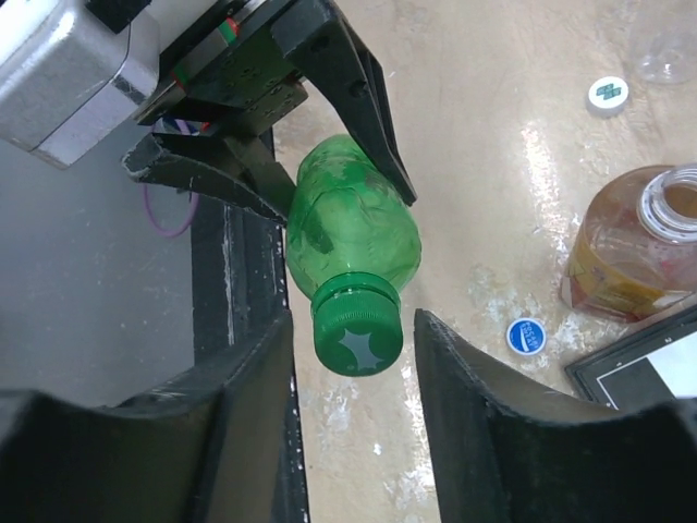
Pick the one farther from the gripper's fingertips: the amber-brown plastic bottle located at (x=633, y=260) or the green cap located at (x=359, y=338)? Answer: The amber-brown plastic bottle.
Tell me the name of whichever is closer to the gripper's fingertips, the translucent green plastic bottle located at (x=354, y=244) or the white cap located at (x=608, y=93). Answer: The translucent green plastic bottle.
